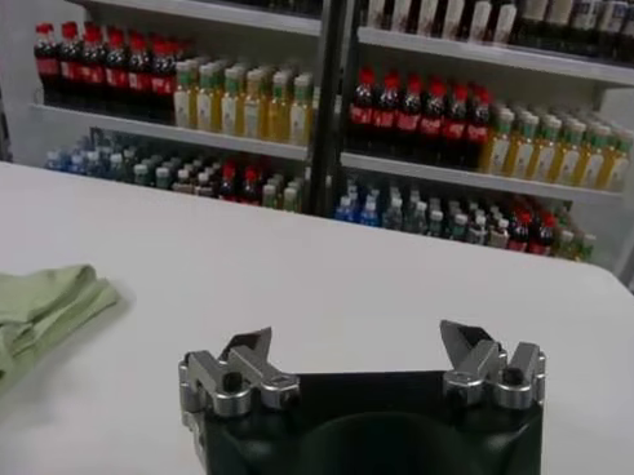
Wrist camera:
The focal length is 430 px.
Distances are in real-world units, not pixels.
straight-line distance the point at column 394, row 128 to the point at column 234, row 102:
0.50 metres
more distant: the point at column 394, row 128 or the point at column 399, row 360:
the point at column 394, row 128
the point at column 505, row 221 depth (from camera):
1.35 metres
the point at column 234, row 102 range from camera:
1.34 metres
